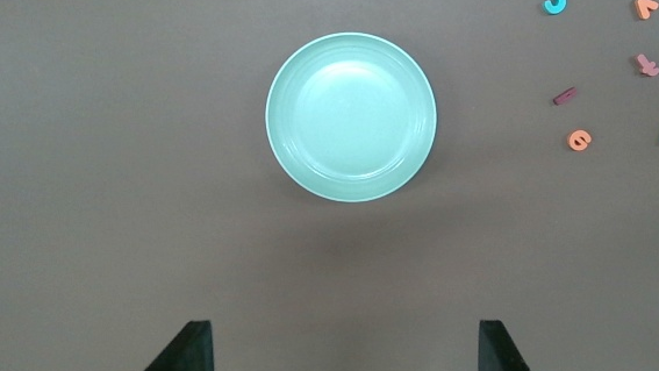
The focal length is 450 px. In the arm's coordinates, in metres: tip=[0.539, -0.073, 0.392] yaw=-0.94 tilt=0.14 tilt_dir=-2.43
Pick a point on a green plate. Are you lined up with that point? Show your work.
Green plate: pixel (350, 107)
Going straight down, the gripper lands at: (363, 139)
Gap right in the image ~ -0.014 m
Gap up in the image ~ 0.038 m
Image right, in the arm's axes = (cos(yaw), sin(yaw)) = (cos(-0.94), sin(-0.94)) = (0.590, -0.808)
Image up, in the arm's axes = (-sin(yaw), cos(yaw)) = (0.808, 0.590)
Move = gap right * image right + gap up * image up = -0.014 * (0.590, -0.808) + 0.038 * (0.808, 0.590) = (0.022, 0.034) m
New position = tip + move = (0.539, -0.073) + (0.022, 0.034) = (0.561, -0.039) m
Distance to move = sqrt(0.022**2 + 0.034**2) = 0.040 m
Lined up (within 0.02 m)? 0.040 >= 0.02, so no
